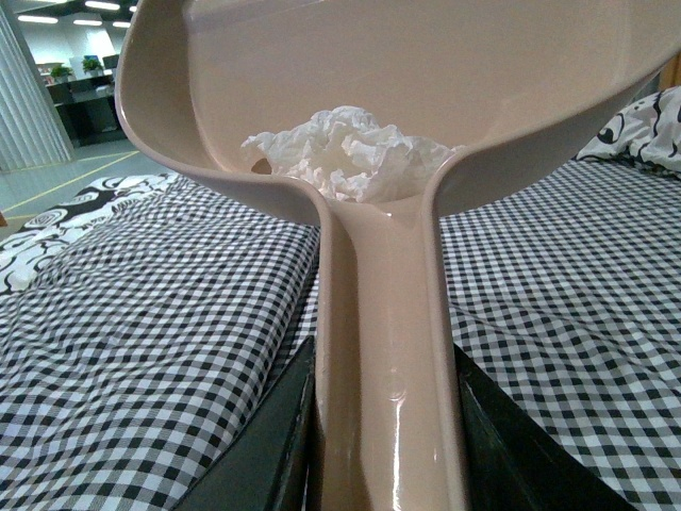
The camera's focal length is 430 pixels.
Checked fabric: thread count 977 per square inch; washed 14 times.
<question>how far away is the crumpled white trash at <347, 155> from the camera in this shot
Give it in centimetres. A rough figure will do.</question>
<answer>15</answer>
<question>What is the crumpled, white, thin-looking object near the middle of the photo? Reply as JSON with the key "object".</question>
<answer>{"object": "crumpled tissue or plastic"}</answer>
<question>Quick one: depth of the pink dustpan at <426, 84> in centimetres? A rough figure will do.</question>
<answer>19</answer>
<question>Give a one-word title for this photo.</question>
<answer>Cleanup</answer>
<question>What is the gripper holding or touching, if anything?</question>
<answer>The gripper is holding the handle of a pinkish-beige dustpan.</answer>
<question>What is the true 3D distance from the spot at <354, 31> to the pink dustpan at <426, 84> in centimetres? A rough figure will do.</question>
<answer>5</answer>
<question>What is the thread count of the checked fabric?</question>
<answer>977 per square inch</answer>
<question>Distance from the spot at <372, 190> to the crumpled white trash at <347, 155> in centimetres? A rough figure will do.</question>
<answer>2</answer>
